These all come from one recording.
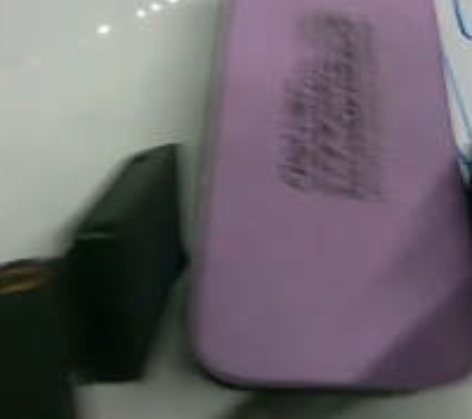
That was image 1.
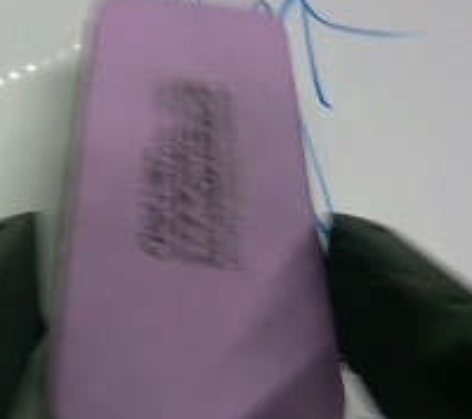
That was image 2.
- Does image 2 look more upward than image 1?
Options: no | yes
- yes
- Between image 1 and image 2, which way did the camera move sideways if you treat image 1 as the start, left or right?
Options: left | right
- right
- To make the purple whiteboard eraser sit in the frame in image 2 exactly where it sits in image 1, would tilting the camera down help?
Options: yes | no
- yes
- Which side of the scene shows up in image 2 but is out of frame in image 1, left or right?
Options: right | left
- right
